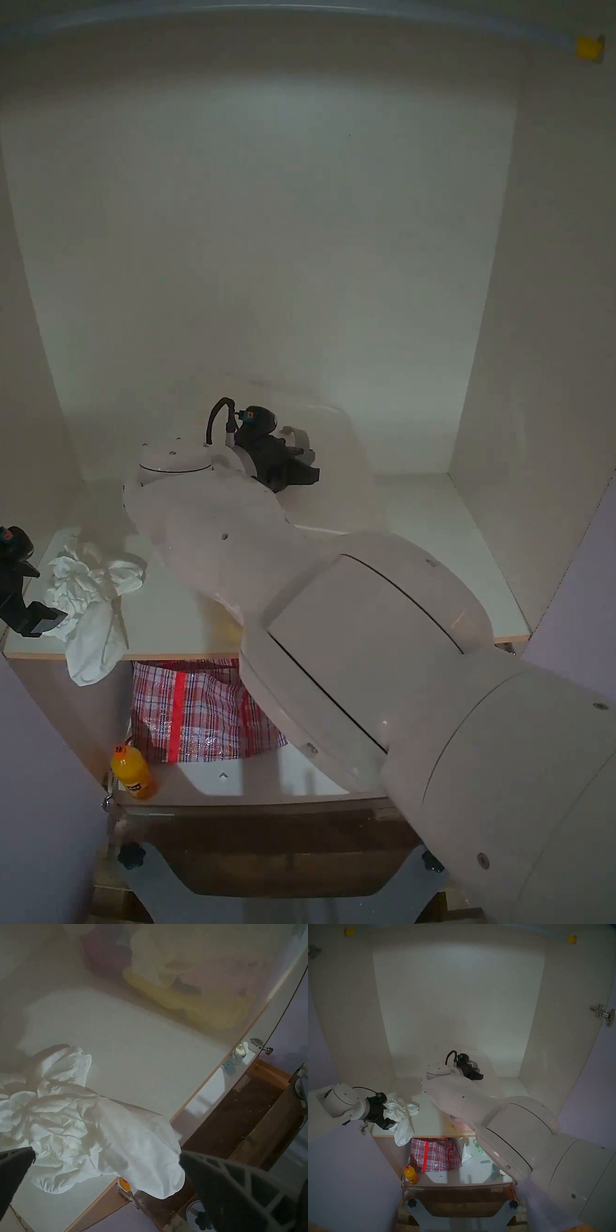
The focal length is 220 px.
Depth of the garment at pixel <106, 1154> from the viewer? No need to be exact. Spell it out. Twenty-three centimetres
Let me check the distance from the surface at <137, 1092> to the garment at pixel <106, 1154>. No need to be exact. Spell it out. Eleven centimetres
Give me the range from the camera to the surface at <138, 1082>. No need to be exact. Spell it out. Thirty-two centimetres
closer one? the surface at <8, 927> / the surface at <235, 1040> The surface at <235, 1040>
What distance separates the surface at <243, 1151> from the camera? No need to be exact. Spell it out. Eighty-five centimetres
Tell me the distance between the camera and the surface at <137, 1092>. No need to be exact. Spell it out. Thirty-one centimetres
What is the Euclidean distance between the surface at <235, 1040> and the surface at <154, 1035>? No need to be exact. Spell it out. Twelve centimetres
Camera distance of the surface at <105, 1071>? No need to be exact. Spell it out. Thirty-three centimetres
